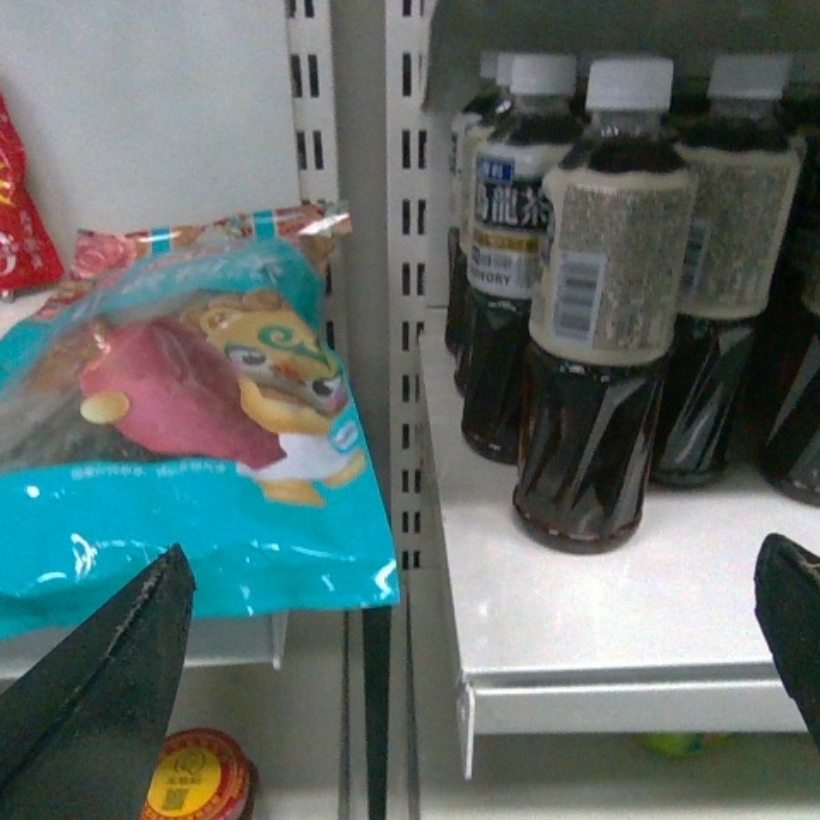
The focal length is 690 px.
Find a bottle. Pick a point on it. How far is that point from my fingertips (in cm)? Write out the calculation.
Where the fingertips would meet: at (470, 583), depth ~ 10.0 cm
Bottle: at (622, 188), depth ~ 25.0 cm
Forward = object depth - fingertip depth = 25.0 - 10.0 = 15.0 cm
Right of the fingertips ~ 6.9 cm
Down from the fingertips ~ -11.1 cm
Straight-line distance = sqrt(forward**2 + right**2 + down**2) = sqrt(15.0**2 + 6.9**2 + (-11.1)**2) = 19.9 cm
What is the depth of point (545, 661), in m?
0.281
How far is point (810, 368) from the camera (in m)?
0.336
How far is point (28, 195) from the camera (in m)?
0.493
